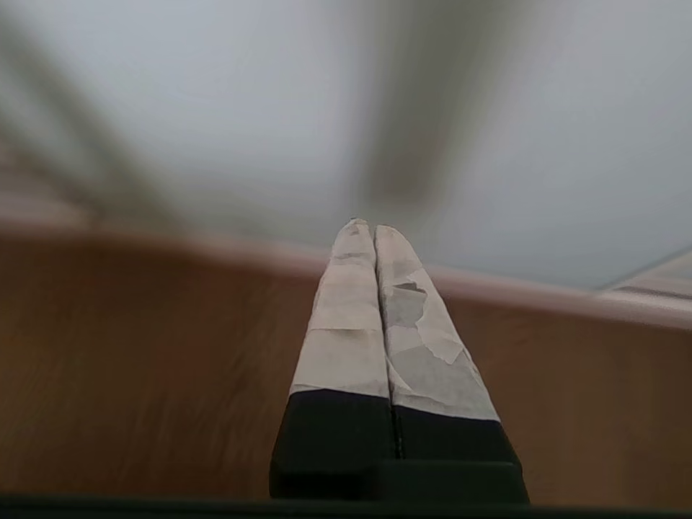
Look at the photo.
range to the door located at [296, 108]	0.41 m
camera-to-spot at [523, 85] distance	0.35 m
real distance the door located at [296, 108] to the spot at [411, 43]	0.13 m
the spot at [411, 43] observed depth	0.32 m
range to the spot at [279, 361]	0.80 m
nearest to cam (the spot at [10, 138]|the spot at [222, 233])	the spot at [10, 138]
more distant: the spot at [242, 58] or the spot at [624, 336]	the spot at [624, 336]
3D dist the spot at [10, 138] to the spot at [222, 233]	0.31 m
